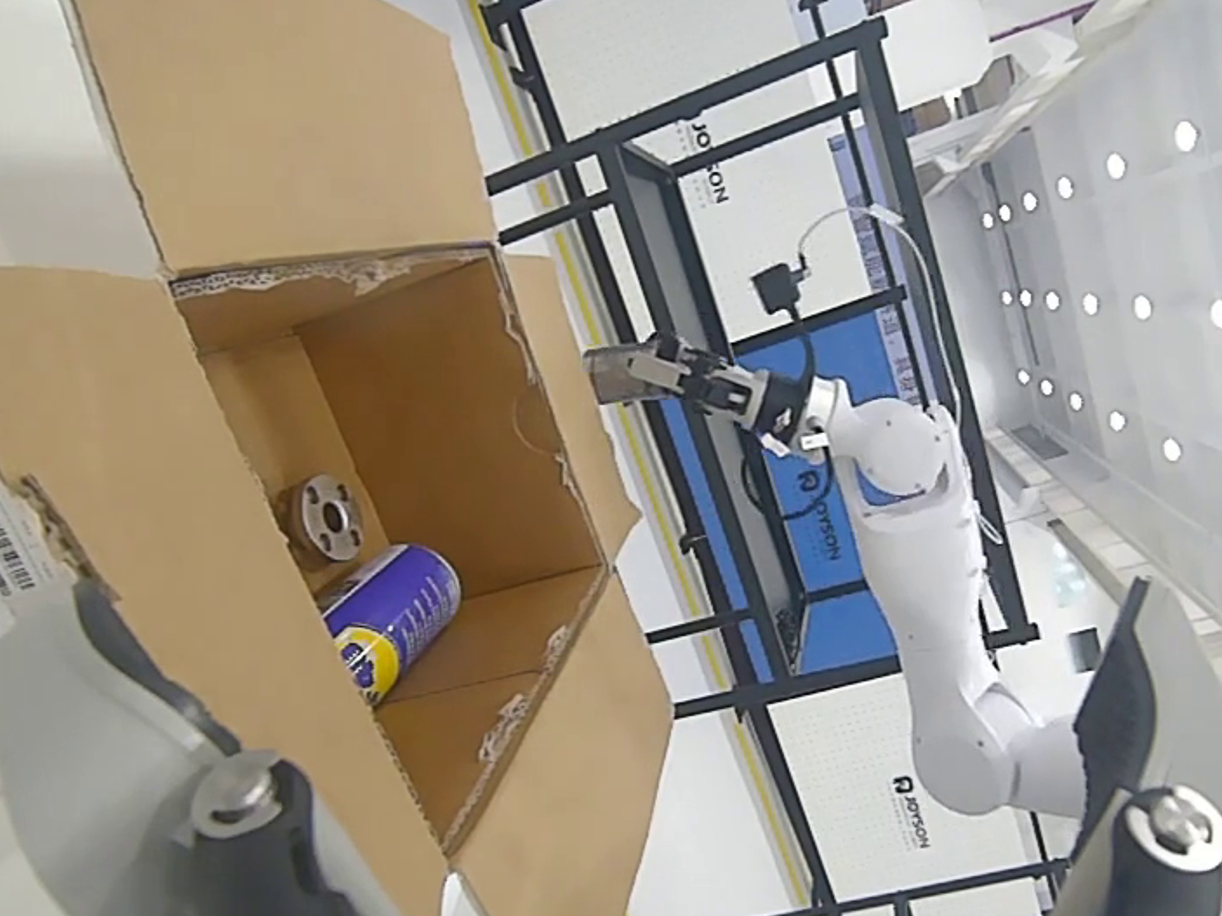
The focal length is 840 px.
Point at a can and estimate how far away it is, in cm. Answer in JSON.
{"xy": [393, 607], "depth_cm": 48.4}
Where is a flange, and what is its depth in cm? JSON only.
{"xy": [320, 515], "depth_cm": 49.9}
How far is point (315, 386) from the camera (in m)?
0.558
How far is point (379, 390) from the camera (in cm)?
56.3
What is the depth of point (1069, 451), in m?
6.439
